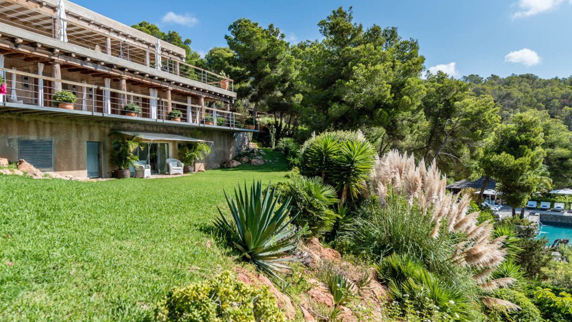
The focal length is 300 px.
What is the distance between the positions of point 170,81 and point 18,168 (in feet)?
36.5

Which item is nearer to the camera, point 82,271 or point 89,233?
point 82,271

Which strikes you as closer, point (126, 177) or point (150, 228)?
point (150, 228)

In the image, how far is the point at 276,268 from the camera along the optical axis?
16.4 ft

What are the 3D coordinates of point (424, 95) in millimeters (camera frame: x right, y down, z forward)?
(10721, -5162, 24949)

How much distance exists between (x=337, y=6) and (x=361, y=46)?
4.84 metres

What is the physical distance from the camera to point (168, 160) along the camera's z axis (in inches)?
706

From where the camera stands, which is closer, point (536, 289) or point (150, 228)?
point (150, 228)

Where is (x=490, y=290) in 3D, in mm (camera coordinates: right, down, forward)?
(3926, 2516, 6381)

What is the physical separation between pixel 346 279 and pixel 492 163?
57.2ft

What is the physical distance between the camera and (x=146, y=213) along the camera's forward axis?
627 centimetres

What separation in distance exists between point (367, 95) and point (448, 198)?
52.1 feet

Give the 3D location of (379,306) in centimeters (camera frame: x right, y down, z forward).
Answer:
(154, 245, 533)

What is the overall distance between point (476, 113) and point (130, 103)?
24.6 metres

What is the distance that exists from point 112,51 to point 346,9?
1851 centimetres

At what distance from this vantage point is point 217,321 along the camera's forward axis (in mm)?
2413

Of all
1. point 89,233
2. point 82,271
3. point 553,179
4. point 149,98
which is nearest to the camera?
point 82,271

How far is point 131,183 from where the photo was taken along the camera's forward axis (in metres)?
11.1

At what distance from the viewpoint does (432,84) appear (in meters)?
27.2

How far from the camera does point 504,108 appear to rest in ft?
200

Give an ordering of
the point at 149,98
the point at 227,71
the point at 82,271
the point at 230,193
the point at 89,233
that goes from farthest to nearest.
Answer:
the point at 227,71
the point at 149,98
the point at 230,193
the point at 89,233
the point at 82,271

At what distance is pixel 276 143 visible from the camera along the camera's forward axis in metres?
33.7

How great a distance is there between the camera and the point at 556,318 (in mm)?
5884
